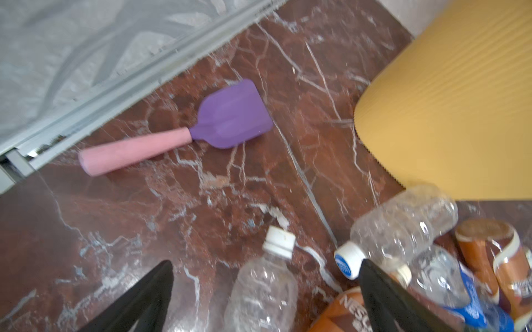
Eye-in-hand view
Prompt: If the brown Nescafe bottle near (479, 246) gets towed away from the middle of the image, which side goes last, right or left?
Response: left

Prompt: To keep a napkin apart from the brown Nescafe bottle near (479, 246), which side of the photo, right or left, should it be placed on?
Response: left

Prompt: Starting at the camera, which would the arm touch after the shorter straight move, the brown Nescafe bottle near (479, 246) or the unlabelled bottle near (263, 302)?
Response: the unlabelled bottle

